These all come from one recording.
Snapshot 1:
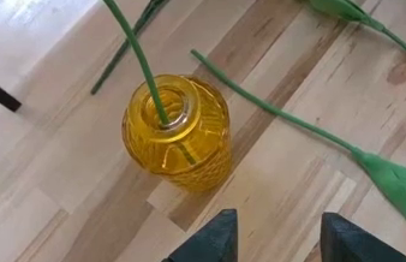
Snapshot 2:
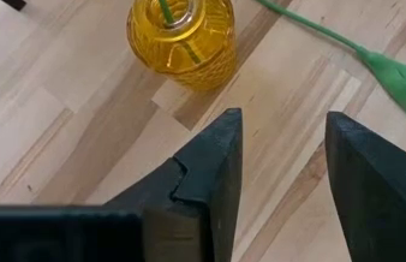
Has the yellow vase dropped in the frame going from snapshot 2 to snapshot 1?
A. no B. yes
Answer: B
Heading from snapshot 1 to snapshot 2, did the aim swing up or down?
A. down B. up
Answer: A
